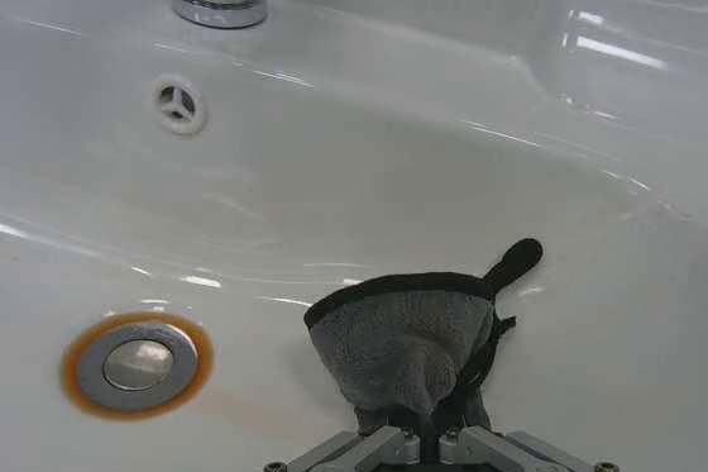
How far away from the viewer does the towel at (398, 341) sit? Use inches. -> approx. 8.1 in
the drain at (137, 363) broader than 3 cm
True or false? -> true
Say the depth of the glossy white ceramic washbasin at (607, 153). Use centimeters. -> approx. 24.8 cm
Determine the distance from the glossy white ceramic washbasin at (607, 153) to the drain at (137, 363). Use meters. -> approx. 0.265 m
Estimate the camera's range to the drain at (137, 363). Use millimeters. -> approx. 258 mm
